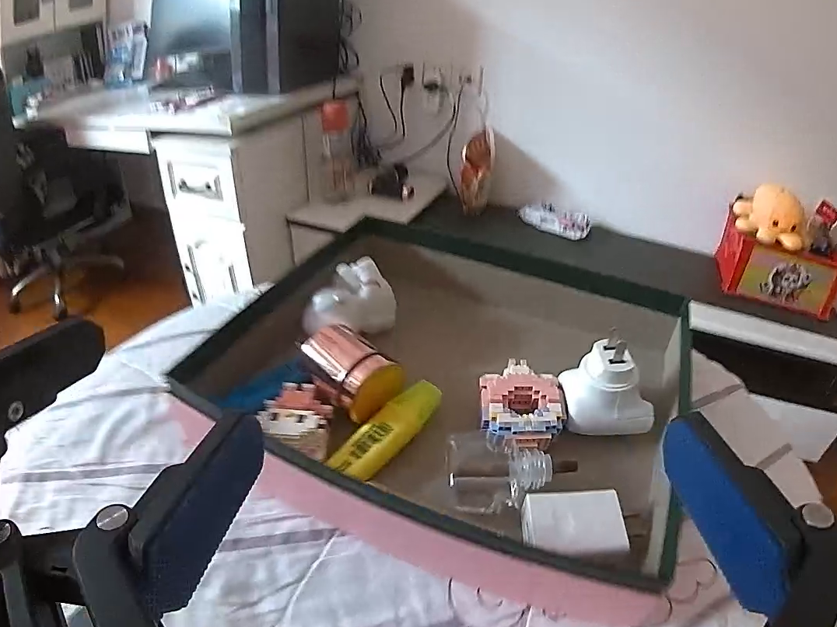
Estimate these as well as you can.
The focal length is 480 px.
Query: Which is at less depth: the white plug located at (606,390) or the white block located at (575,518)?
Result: white block
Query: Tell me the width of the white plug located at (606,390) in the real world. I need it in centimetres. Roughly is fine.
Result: 5
